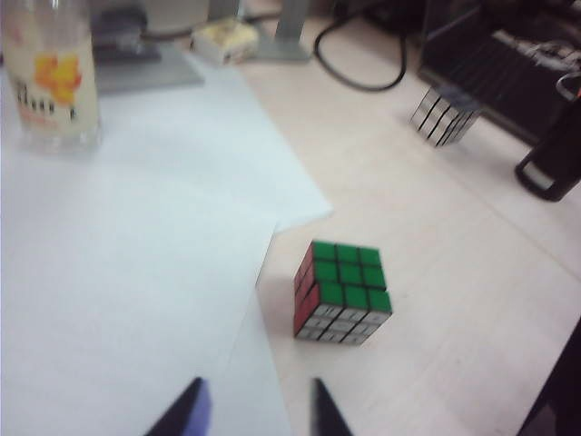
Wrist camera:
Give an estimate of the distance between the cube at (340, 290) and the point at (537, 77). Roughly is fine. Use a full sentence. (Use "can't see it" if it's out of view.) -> From the cube at (340, 290) to the point at (537, 77) it is 30 inches.
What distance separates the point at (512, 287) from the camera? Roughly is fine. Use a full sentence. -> The z-distance from the camera to the point at (512, 287) is 17 inches.
